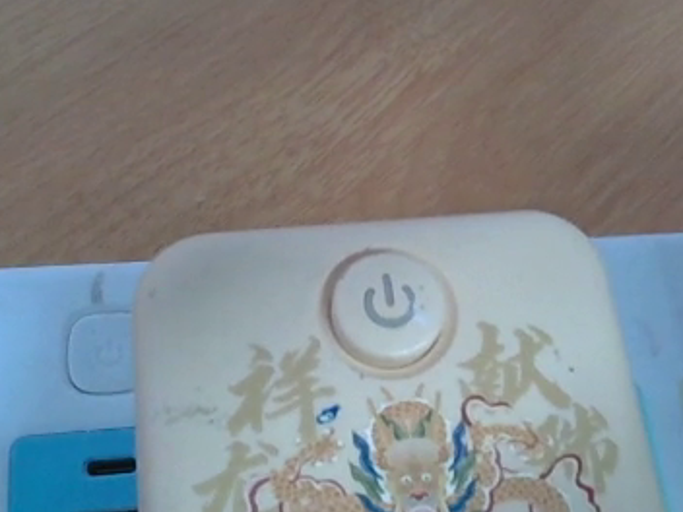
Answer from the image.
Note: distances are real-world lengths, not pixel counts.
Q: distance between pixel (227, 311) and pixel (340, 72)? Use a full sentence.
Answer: The distance of pixel (227, 311) from pixel (340, 72) is about 0.133 m.
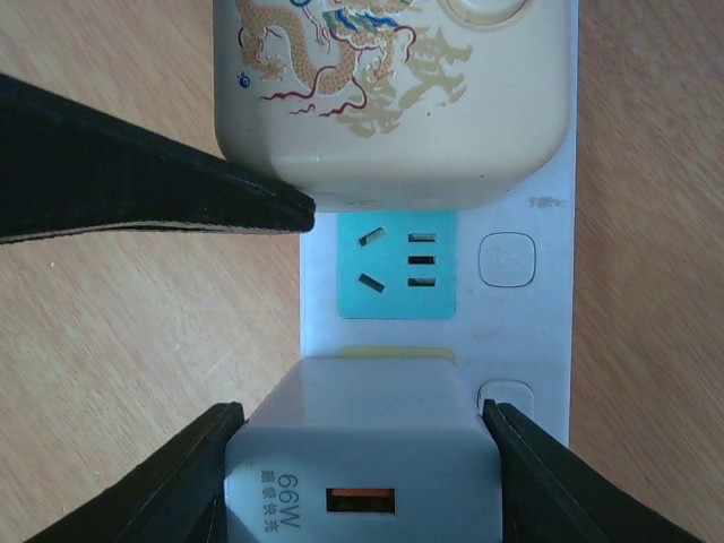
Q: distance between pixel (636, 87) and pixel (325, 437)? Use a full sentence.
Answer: The distance of pixel (636, 87) from pixel (325, 437) is about 0.147 m.
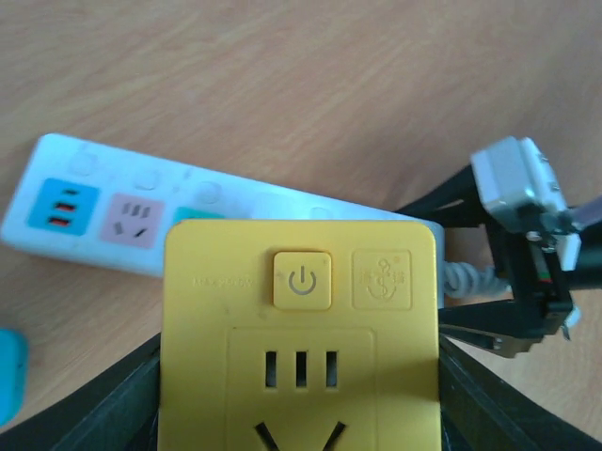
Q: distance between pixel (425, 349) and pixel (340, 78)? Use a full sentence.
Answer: The distance of pixel (425, 349) from pixel (340, 78) is about 0.318 m.
